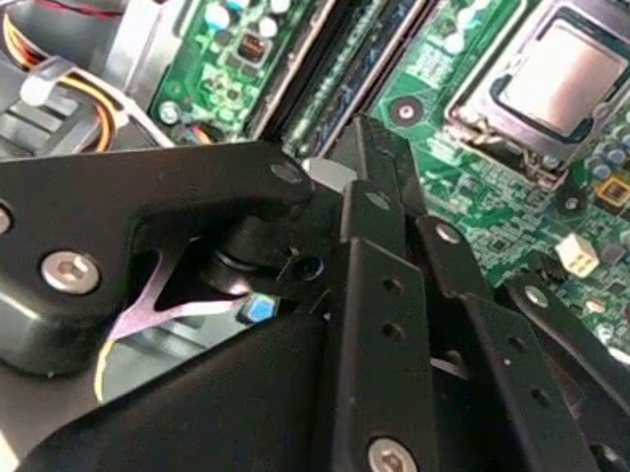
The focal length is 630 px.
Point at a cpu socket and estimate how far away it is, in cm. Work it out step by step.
Position in the image: (541, 94)
Edge pixels: (492, 157), (619, 0)
Apparent span = √((619 - 492)² + (157 - 0)²) = 202 px
True span ≈ 6.6 cm
Depth = focal length · true span / apparent span = 630 · 6.6 / 202 = 20.6 cm
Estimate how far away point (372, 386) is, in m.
0.073
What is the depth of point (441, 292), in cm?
11.0
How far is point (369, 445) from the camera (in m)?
0.066
